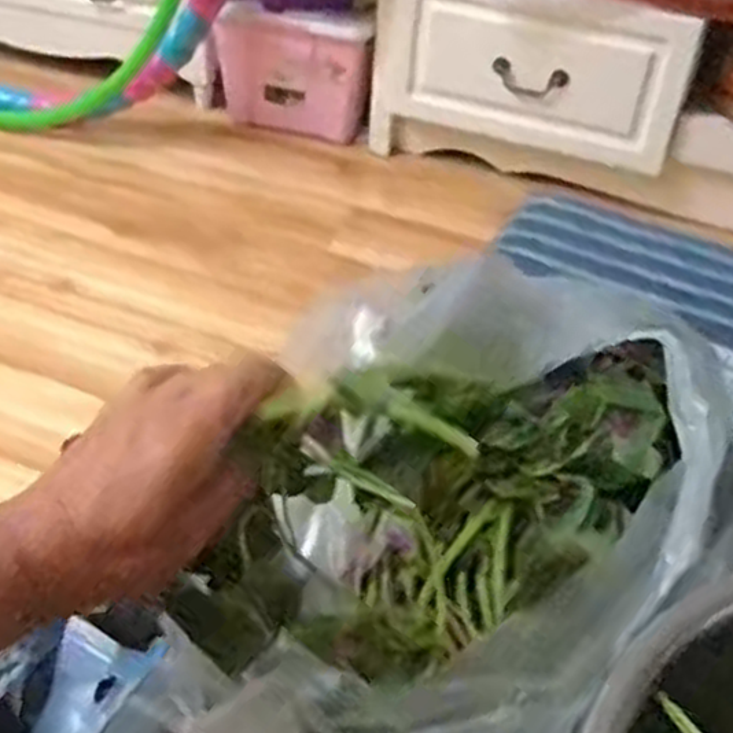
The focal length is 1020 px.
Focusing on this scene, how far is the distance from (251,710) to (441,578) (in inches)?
5.40

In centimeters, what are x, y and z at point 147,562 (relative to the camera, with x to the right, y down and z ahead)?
(-8.1, 7.2, 37.4)

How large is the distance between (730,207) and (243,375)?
4.979 ft

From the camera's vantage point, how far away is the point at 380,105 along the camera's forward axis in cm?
185.2

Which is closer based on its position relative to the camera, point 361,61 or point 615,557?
point 615,557

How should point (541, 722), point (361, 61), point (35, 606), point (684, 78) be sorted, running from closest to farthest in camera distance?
point (35, 606) < point (541, 722) < point (684, 78) < point (361, 61)

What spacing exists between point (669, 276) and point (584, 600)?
432 millimetres

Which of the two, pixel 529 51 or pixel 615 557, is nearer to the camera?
pixel 615 557

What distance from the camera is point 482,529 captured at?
55.5 cm

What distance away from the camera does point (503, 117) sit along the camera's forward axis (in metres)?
1.777

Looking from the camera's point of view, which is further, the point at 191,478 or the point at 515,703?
the point at 515,703

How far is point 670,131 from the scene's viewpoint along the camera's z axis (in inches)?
65.72

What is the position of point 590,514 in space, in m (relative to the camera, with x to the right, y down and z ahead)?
(0.120, 0.079, 0.551)

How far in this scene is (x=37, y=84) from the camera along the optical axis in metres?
1.946

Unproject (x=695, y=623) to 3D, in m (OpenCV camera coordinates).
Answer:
(0.135, 0.106, 0.424)

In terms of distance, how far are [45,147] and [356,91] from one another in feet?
1.839

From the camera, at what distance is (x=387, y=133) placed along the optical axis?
1880 millimetres

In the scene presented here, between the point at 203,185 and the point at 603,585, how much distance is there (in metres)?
1.468

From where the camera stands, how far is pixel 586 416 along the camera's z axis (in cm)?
55.3

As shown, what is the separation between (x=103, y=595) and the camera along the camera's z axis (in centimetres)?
36.6

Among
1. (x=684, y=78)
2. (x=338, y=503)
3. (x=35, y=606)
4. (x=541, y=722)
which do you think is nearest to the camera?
(x=35, y=606)

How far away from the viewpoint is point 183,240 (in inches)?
70.02

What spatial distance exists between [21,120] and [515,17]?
2.871ft
